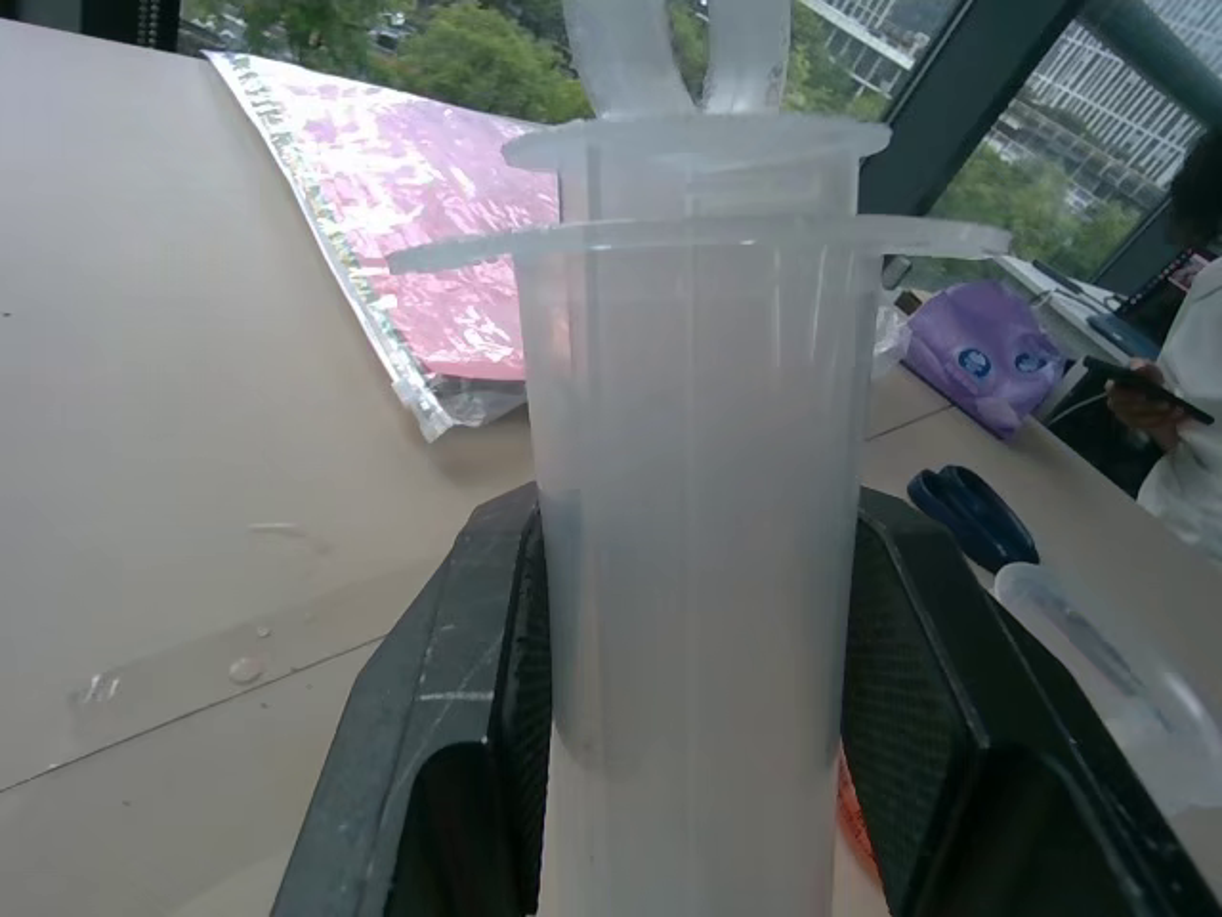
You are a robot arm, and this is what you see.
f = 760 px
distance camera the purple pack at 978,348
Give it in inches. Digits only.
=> 22.8
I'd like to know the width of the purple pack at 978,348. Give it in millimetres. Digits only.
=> 114
